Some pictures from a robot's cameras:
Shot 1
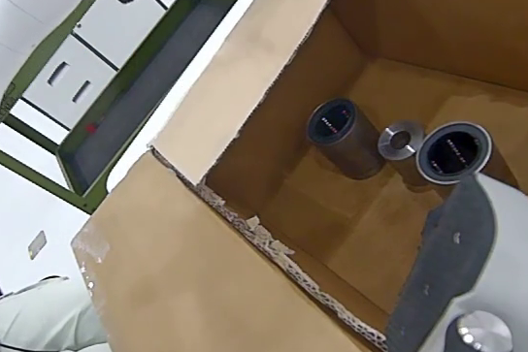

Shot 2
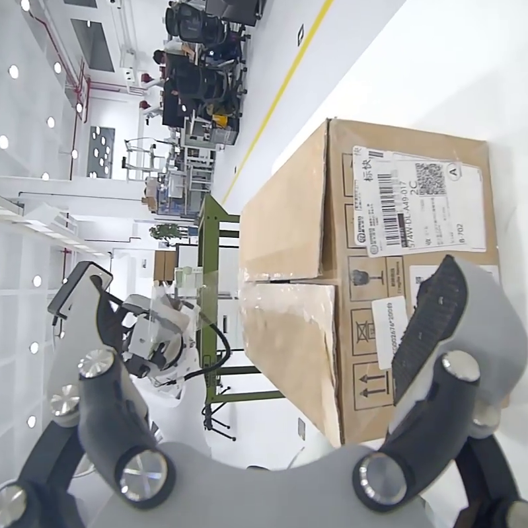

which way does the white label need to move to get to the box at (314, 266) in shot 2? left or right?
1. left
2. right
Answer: 1.
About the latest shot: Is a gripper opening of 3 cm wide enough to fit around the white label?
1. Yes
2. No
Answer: 2.
